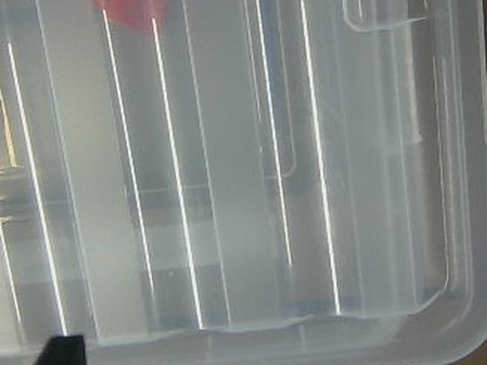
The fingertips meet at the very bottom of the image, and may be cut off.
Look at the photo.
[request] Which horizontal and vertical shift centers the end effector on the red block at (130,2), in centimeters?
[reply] left: 7.3, up: 9.0
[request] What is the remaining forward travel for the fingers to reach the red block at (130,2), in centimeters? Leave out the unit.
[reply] 22.3
